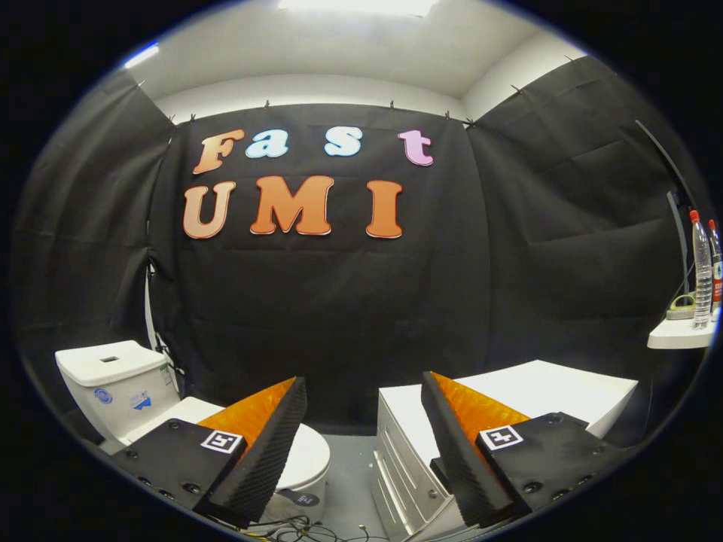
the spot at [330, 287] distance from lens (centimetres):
108
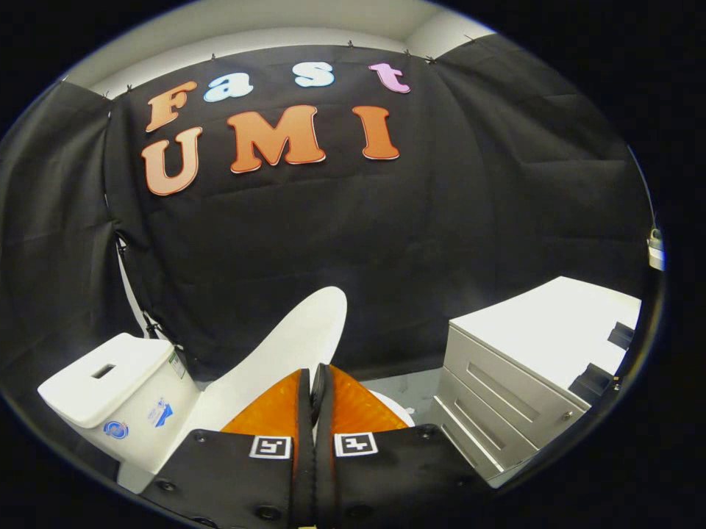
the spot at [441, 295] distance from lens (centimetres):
111
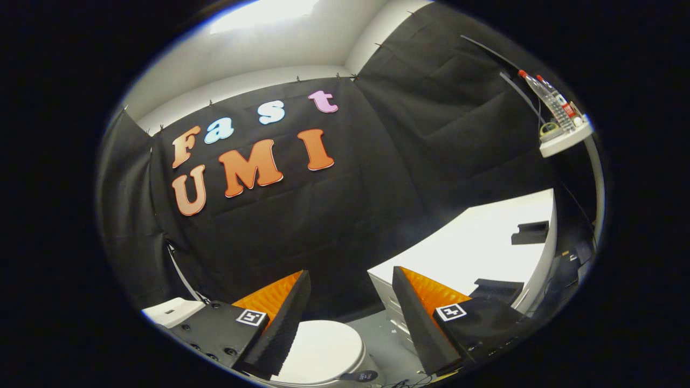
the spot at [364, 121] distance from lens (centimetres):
112
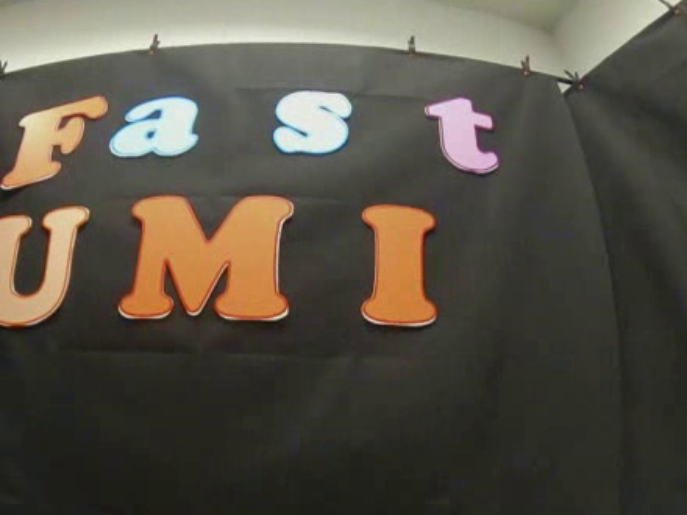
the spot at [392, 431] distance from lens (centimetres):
100
